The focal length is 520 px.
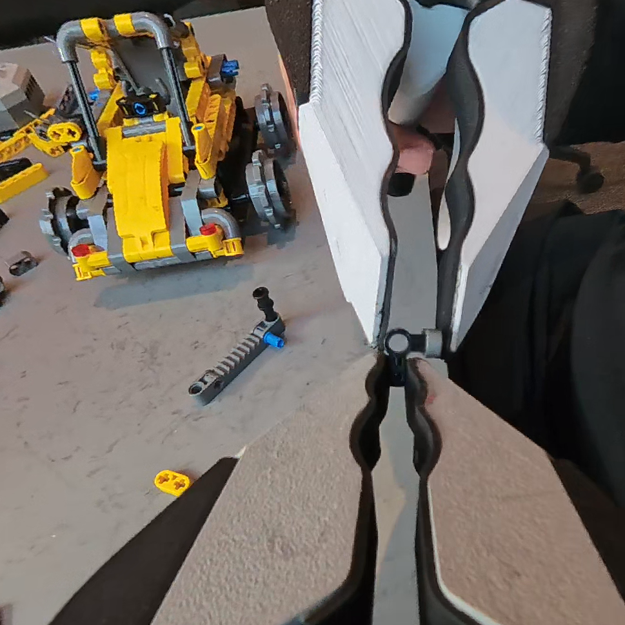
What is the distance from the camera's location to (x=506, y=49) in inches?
6.01

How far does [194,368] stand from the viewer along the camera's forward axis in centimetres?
25.5

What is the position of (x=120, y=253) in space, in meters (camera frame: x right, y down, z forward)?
(-0.090, -0.024, 0.285)

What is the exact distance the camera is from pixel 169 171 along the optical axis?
0.982 ft

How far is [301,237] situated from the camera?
0.31 meters

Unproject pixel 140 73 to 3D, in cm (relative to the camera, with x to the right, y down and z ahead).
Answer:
(-8.8, -12.3, 33.5)

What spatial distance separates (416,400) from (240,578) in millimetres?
57

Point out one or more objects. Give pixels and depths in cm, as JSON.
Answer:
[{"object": "chair caster", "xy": [587, 179], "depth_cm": 131.7}, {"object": "grey table", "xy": [61, 435], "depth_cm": 24.5}]

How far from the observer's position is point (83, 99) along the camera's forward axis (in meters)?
0.31

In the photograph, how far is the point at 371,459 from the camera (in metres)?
0.11

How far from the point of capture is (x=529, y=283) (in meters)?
0.34

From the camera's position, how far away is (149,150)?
0.980 feet
